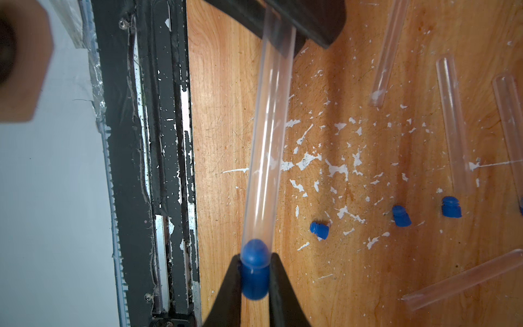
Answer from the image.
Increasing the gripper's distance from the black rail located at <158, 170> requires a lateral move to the right.
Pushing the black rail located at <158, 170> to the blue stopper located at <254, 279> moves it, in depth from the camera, closer
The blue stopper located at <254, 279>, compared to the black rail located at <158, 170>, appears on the right side in the image.
